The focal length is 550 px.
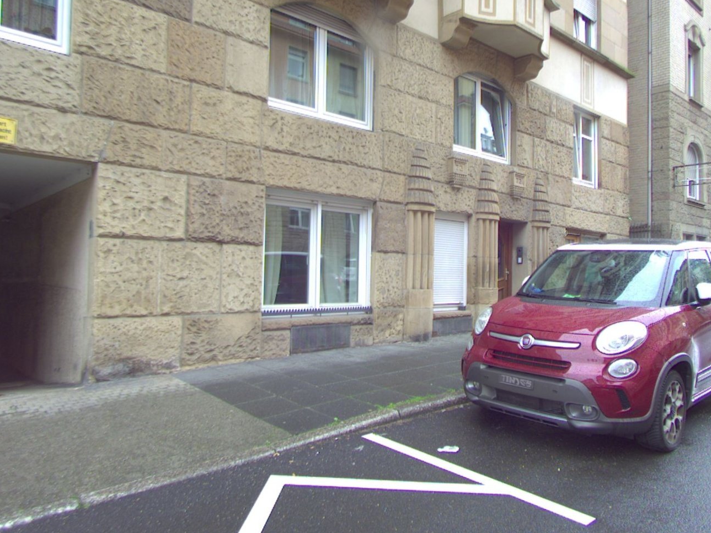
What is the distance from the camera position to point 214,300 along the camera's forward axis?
22.1 feet

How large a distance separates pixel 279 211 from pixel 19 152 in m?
4.78

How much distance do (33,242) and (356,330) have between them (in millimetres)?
5096

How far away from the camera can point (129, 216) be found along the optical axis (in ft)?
19.8

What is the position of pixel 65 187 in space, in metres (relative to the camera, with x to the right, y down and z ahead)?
(-3.68, -0.97, 6.92)

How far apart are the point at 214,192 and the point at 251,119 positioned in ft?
3.54

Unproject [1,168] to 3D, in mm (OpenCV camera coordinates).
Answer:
(-4274, -1139, 6575)

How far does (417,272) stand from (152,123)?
15.1 feet

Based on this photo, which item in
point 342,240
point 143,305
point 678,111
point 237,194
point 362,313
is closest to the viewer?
point 143,305

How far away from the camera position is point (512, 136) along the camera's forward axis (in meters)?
11.1

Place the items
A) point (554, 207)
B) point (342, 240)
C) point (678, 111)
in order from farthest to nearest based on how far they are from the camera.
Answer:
1. point (678, 111)
2. point (554, 207)
3. point (342, 240)

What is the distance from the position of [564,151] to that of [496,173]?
2.72 metres

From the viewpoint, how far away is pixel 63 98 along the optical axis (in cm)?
556

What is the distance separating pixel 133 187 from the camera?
6.08 m

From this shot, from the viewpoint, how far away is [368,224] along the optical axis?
338 inches

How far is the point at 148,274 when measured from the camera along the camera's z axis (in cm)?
618

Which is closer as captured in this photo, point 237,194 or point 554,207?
point 237,194

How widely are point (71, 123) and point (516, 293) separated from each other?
4.84 metres

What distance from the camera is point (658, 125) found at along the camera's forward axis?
55.1 feet

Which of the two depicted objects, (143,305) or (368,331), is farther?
(368,331)

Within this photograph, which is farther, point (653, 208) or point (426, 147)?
point (653, 208)

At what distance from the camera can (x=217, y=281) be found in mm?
6754

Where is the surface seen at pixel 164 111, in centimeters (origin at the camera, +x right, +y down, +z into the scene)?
(-222, -172, 627)
